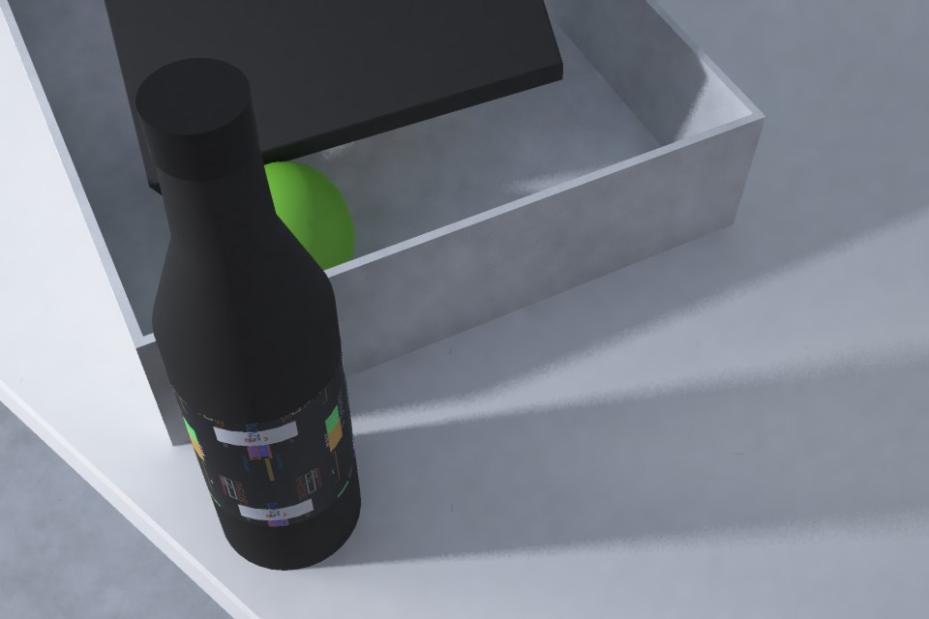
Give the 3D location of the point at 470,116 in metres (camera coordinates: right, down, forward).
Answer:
(0.004, -0.107, 0.622)

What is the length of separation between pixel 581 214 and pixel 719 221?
99 mm

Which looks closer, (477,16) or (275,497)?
(275,497)

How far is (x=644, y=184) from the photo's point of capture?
0.515m

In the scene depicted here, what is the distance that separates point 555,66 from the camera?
506 millimetres

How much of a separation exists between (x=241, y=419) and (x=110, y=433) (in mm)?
158

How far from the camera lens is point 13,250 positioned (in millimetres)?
564

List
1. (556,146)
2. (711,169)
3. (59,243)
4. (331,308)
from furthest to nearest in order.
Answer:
(556,146)
(59,243)
(711,169)
(331,308)

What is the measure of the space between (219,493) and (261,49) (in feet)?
0.696

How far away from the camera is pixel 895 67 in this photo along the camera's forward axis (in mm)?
657

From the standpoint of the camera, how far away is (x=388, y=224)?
573mm

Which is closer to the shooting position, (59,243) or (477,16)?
(477,16)

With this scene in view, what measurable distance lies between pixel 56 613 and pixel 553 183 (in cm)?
96.1

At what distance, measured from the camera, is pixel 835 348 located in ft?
1.747

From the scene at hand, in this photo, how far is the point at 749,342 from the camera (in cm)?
53.4

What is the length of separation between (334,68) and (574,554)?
24.2cm

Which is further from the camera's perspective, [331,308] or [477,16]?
[477,16]

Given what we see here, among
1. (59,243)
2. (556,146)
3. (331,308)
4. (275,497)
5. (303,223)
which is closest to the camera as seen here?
(331,308)

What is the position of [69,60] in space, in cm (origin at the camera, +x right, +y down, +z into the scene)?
(-22.8, -14.4, 64.7)

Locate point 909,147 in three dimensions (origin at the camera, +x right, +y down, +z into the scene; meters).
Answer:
(0.245, -0.089, 0.616)

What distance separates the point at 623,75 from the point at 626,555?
0.279 meters

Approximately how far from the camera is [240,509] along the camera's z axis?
1.384ft

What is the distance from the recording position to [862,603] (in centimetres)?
45.5
